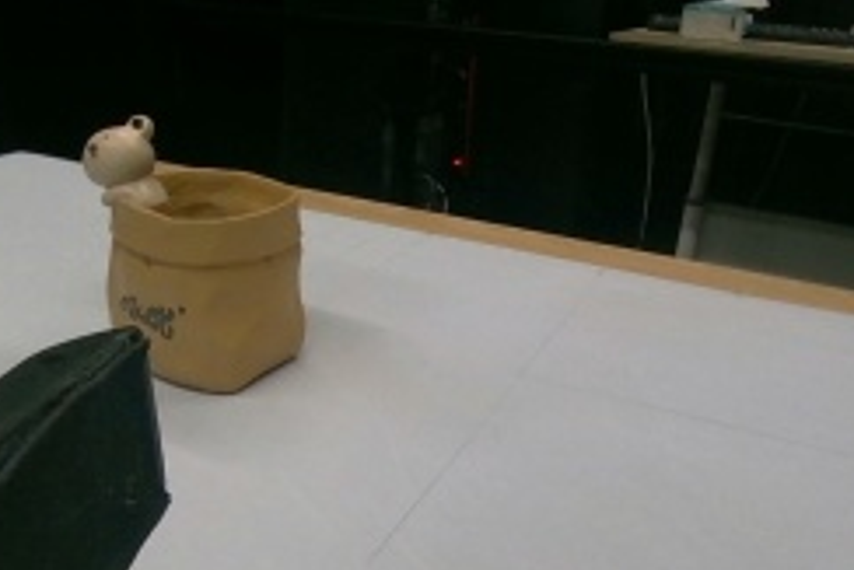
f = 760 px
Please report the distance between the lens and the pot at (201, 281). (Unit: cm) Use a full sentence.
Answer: From the lens, the pot at (201, 281) is about 29.7cm away.
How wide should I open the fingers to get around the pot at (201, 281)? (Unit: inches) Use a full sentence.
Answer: To fit around the pot at (201, 281), the fingers should spread 3.0in.
